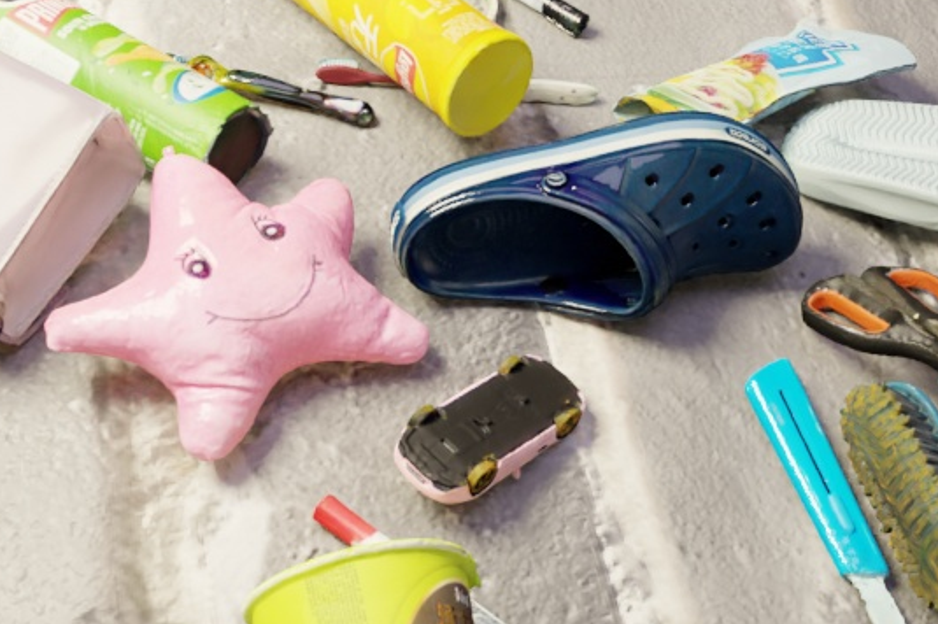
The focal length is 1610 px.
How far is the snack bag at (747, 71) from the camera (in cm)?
108.5
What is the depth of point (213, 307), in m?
0.85
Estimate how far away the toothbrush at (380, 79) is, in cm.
106.9
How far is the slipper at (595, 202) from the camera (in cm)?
94.0
